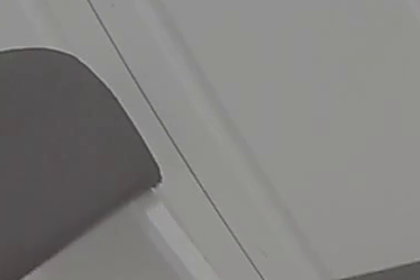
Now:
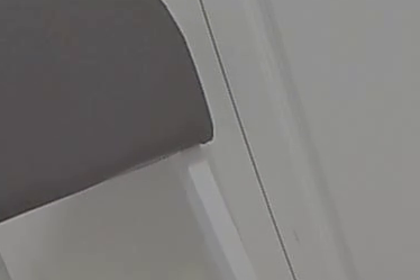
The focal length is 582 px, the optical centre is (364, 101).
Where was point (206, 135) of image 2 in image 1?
[154, 179]
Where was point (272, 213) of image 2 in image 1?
[235, 236]
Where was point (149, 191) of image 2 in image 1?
[113, 242]
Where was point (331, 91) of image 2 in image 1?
[262, 109]
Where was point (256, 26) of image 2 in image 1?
[177, 66]
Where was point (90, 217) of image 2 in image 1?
out of view
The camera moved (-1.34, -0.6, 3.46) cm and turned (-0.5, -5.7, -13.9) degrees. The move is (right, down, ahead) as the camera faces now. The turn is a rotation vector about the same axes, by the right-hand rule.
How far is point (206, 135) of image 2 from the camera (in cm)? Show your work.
Match in image 1: (154, 179)
Lens distortion: too large to triangulate
Depth ≈ 58.2 cm
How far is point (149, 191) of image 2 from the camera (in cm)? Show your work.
Match in image 1: (113, 242)
Lens distortion: too large to triangulate
Depth ≈ 67.5 cm
